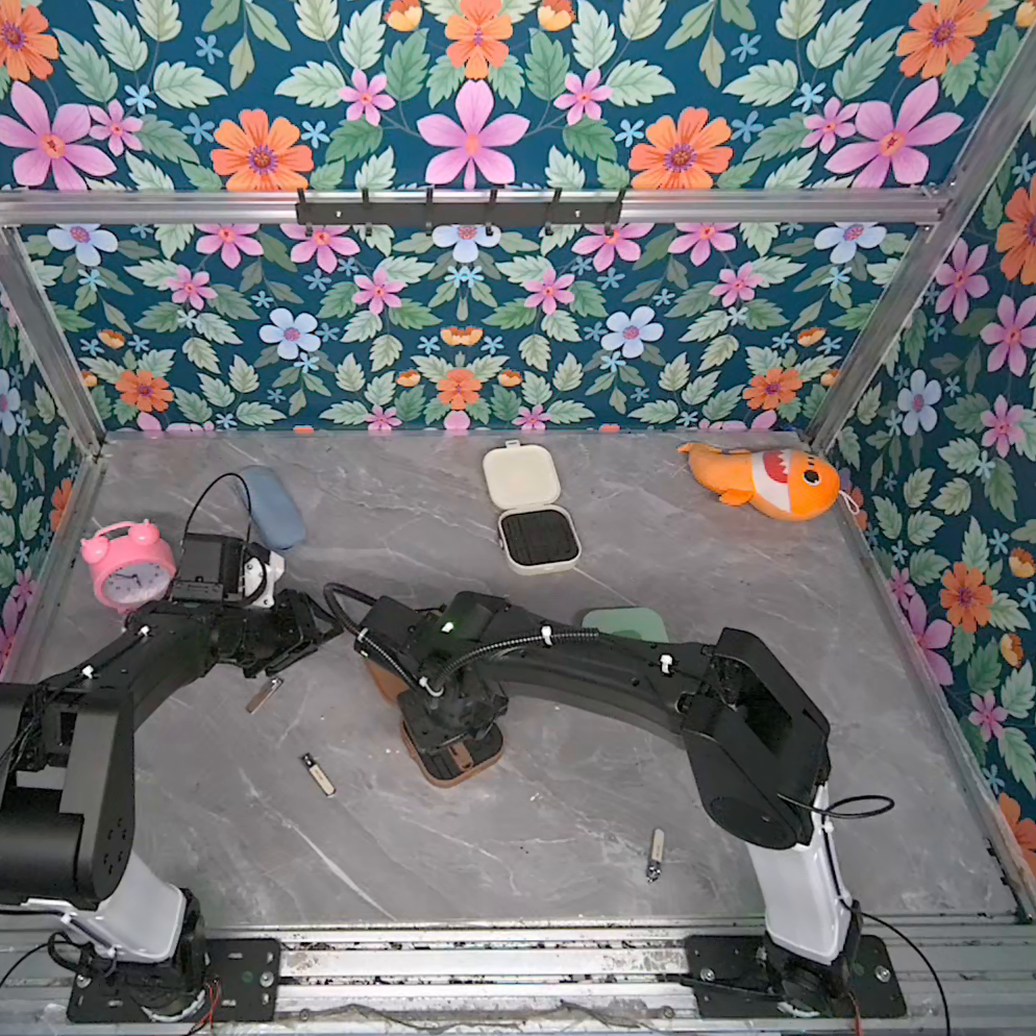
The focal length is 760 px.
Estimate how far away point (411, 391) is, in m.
1.196
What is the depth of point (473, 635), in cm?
63.0
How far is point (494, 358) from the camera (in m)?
1.156
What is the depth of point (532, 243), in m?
1.015
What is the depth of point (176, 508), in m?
1.151
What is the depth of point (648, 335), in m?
1.123
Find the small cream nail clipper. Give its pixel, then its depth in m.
(329, 786), 0.875 m
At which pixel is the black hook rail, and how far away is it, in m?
(491, 213), 0.936 m
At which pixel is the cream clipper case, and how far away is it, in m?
(538, 535), 1.098 m
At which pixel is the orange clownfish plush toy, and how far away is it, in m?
(781, 484), 1.060 m
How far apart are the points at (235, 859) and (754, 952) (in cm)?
54.3
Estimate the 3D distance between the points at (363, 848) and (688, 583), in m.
0.555
